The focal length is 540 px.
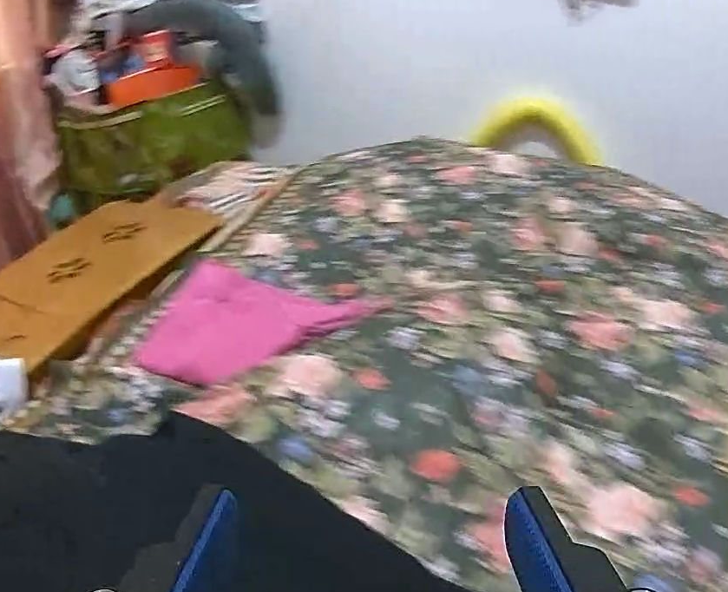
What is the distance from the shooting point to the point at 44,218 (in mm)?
1607

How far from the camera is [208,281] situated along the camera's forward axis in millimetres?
646

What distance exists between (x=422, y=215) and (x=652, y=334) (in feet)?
1.187

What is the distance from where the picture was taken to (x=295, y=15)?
1576 millimetres

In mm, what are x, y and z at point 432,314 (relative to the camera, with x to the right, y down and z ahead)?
(60, 16, 468)

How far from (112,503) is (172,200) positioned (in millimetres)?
902

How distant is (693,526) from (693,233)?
41.8 cm

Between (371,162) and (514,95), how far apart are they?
0.791 m

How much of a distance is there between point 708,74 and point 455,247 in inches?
40.61

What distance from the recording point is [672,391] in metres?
0.418

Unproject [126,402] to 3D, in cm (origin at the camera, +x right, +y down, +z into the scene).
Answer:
(-24.3, 10.3, 50.2)

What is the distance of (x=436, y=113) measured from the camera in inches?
61.18

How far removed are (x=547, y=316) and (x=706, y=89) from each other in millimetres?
1113

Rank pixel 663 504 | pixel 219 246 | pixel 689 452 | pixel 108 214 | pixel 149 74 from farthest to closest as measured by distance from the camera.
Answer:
pixel 149 74 > pixel 108 214 > pixel 219 246 > pixel 689 452 > pixel 663 504

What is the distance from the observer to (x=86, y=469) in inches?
12.59

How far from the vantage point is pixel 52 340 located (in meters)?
0.645

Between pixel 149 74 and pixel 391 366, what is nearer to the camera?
pixel 391 366

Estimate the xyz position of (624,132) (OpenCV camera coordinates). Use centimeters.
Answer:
(70.7, -47.0, 131.1)

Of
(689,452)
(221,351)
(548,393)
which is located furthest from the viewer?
(221,351)

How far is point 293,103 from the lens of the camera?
69.06 inches

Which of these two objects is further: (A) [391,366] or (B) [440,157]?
(B) [440,157]

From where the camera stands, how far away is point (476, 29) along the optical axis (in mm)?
1361

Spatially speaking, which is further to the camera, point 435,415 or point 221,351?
point 221,351
